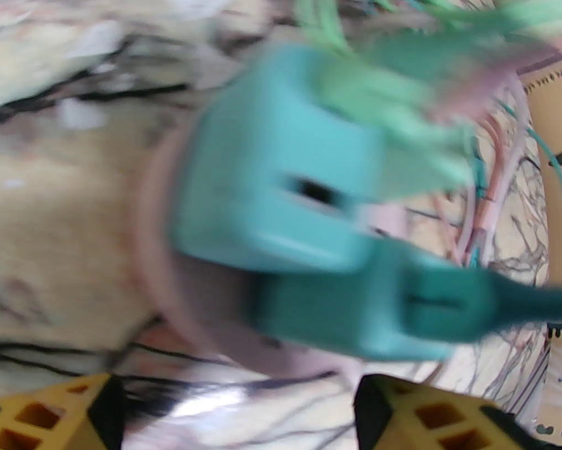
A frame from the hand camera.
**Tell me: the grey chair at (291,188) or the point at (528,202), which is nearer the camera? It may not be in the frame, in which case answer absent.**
absent

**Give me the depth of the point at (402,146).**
About 0.078 m.

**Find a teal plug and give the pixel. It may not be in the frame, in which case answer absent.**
(274,187)

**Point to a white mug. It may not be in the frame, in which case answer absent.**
absent

